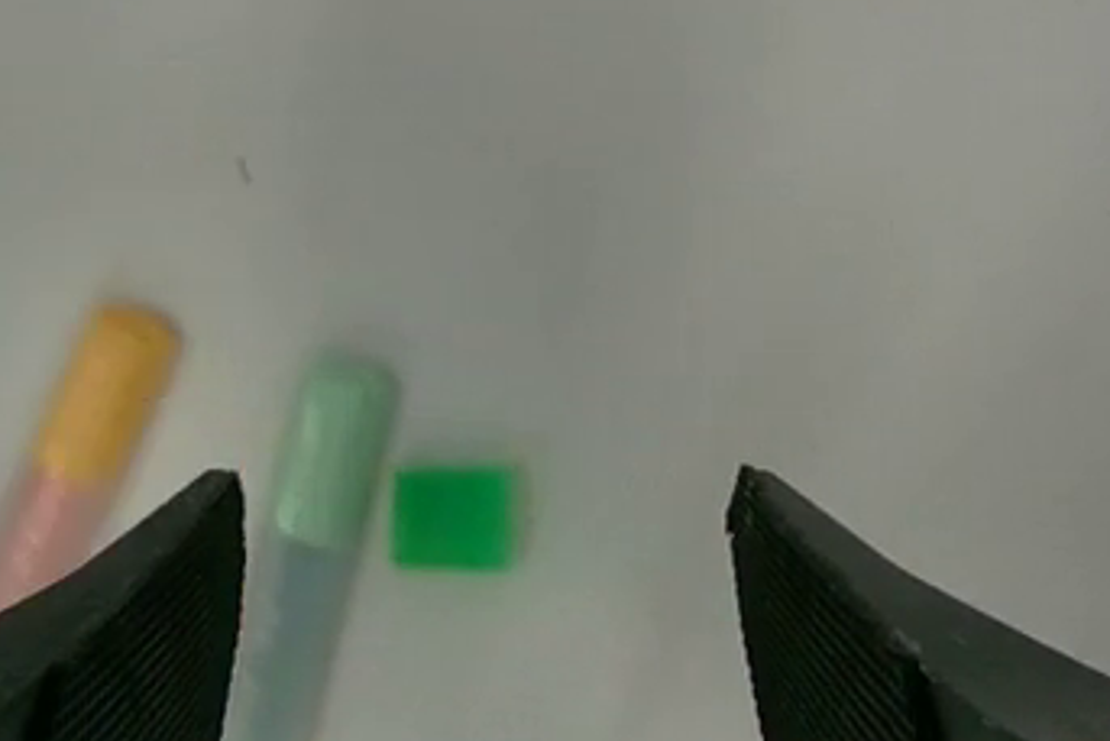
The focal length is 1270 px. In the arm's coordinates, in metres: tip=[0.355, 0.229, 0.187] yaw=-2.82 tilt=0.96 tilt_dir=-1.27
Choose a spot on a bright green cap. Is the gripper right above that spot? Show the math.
Bright green cap: at (344, 419)
Going straight down, the gripper lands at: (467, 474)
Gap right in the picture ≈ -0.030 m
Gap up in the picture ≈ 0.014 m
Picture right, in the arm's axes = (cos(yaw), sin(yaw)) = (cos(-2.82), sin(-2.82)) = (-0.949, -0.316)
Picture up, in the arm's axes = (-sin(yaw), cos(yaw)) = (0.316, -0.949)
Move = gap right · picture right + gap up · picture up = -0.030 · (-0.949, -0.316) + 0.014 · (0.316, -0.949) = (0.033, -0.004) m
New position = tip + move = (0.355, 0.229) + (0.033, -0.004) = (0.388, 0.225) m
Distance to move = √(0.033² + (-0.004)²) = 0.033 m
Lined up (within 0.02 m)? 0.033 ≥ 0.02, so no
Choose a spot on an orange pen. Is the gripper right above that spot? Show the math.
Orange pen: at (121, 370)
Going straight down, the gripper lands at: (467, 474)
Gap right in the picture ≈ -0.086 m
Gap up in the picture ≈ 0.027 m
Picture right, in the arm's axes = (cos(yaw), sin(yaw)) = (cos(-2.82), sin(-2.82)) = (-0.949, -0.316)
Picture up, in the arm's axes = (-sin(yaw), cos(yaw)) = (0.316, -0.949)
Move = gap right · picture right + gap up · picture up = -0.086 · (-0.949, -0.316) + 0.027 · (0.316, -0.949) = (0.090, 0.002) m
New position = tip + move = (0.355, 0.229) + (0.090, 0.002) = (0.445, 0.231) m
Distance to move = √(0.090² + 0.002²) = 0.090 m
Lined up (within 0.02 m)? 0.090 ≥ 0.02, so no
